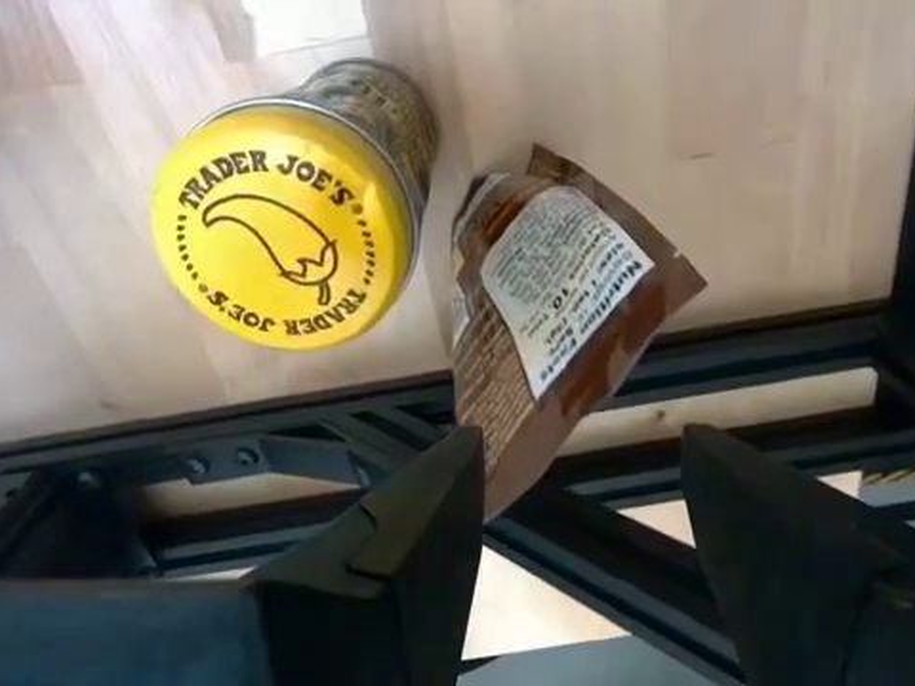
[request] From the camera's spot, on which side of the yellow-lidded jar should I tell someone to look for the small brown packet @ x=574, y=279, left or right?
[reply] right
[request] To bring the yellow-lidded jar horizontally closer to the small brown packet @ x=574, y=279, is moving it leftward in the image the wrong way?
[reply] yes
